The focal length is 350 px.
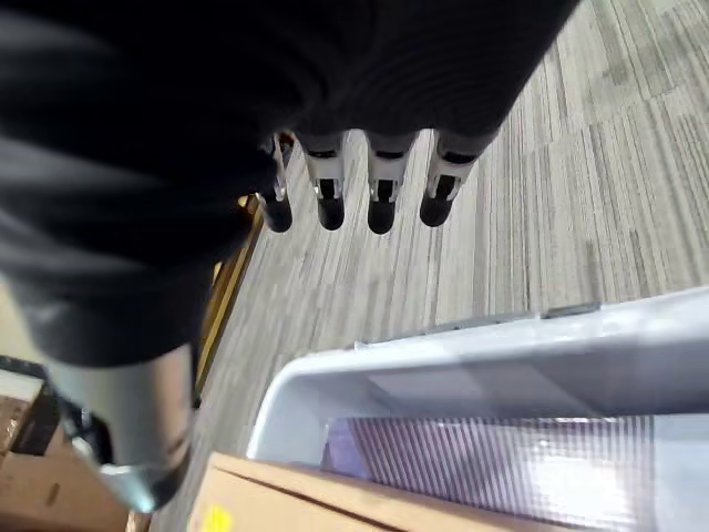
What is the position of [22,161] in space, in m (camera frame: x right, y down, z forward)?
(-0.041, -0.016, 0.045)

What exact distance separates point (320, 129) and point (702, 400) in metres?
0.206

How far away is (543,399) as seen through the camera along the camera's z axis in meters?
0.192

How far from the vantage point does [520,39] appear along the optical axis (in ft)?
0.206

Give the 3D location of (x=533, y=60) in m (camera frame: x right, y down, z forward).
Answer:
(0.039, -0.044, 0.069)

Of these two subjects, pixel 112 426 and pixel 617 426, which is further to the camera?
pixel 617 426

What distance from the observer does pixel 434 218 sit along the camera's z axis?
0.199 m

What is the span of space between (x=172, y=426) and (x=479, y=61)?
11.3 centimetres

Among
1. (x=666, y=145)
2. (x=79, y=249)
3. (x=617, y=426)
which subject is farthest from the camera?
(x=666, y=145)

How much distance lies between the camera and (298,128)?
8.8 centimetres

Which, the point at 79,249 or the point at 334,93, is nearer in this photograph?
the point at 79,249

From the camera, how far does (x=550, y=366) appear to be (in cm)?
17.8

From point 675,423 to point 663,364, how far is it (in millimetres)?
32

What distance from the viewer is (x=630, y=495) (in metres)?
0.156

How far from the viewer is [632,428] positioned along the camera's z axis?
0.169m

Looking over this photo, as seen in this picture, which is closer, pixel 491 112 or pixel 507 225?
pixel 491 112

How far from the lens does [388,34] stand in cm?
6.0

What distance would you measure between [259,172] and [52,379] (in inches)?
2.31

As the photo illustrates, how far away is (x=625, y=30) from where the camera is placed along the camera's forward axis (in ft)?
2.462

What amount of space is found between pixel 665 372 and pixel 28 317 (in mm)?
223

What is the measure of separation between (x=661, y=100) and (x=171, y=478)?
0.918 meters

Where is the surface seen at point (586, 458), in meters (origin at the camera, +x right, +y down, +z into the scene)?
(0.123, 0.086, 0.173)

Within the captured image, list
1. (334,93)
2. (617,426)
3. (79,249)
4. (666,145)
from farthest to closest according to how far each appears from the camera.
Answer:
(666,145) > (617,426) > (334,93) > (79,249)
